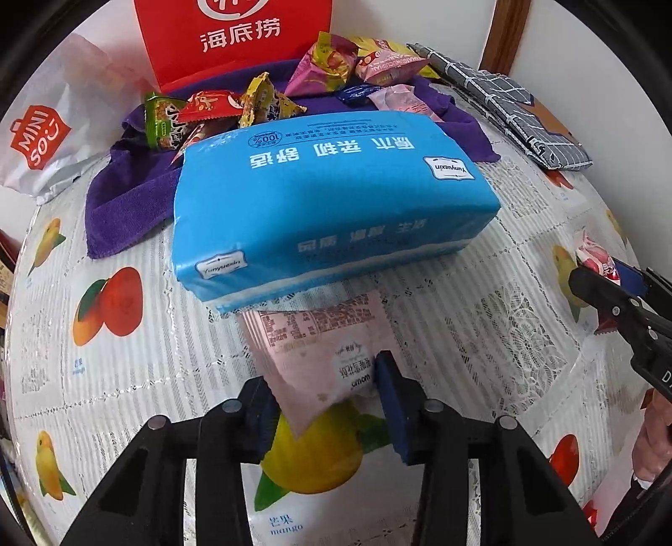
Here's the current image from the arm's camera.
Is the surface at (450, 120) more in the foreground than the surface at (300, 151)? Reply YES or NO.
NO
Is the surface at (467, 129) more in the foreground than the surface at (497, 353)? Reply YES or NO.
NO
Is the surface at (233, 303) more in the foreground than the surface at (236, 250)? Reply YES or NO.
NO
For this image, determine the depth of the surface at (454, 313).
13.9 cm
In three-dimensional space, how far apart are the surface at (233, 303) and the surface at (497, 353)?
15.1 cm
How much is the distance from the surface at (450, 120) to the surface at (454, 313)?
19.1 cm
Could you work out the distance between the surface at (236, 250) and the surface at (300, 151)?
5.3 cm
